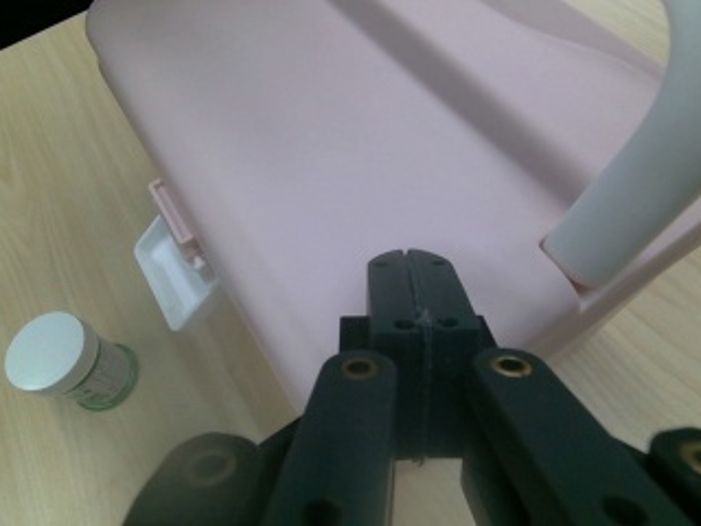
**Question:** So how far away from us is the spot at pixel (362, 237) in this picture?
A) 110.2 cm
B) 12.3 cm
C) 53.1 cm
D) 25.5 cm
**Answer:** B

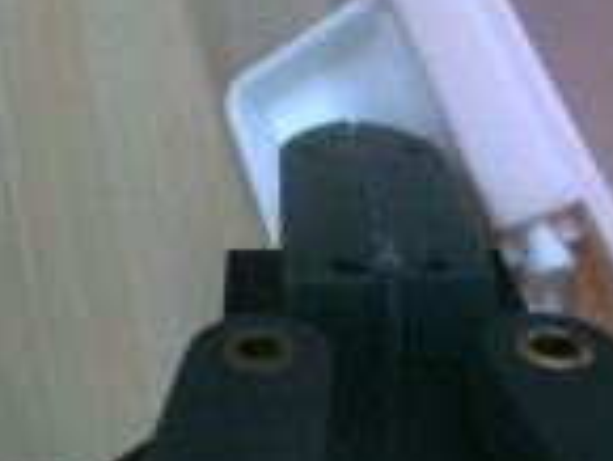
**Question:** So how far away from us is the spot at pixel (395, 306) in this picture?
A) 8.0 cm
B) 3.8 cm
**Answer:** A

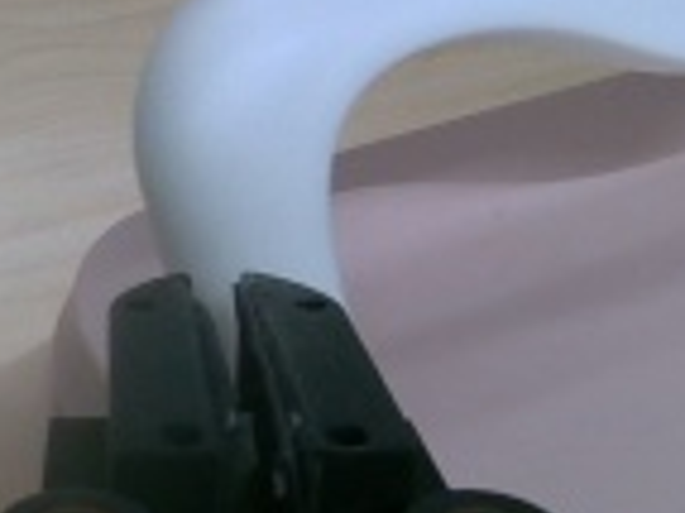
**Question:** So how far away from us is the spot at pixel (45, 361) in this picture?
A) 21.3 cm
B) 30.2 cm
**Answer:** B

